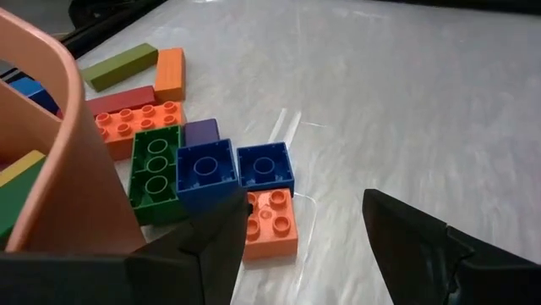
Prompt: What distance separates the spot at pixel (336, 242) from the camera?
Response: Roughly 161 mm.

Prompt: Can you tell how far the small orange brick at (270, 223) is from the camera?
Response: Roughly 146 mm.

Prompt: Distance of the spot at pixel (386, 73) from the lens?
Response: Roughly 272 mm.

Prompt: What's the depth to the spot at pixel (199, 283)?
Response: Roughly 62 mm.

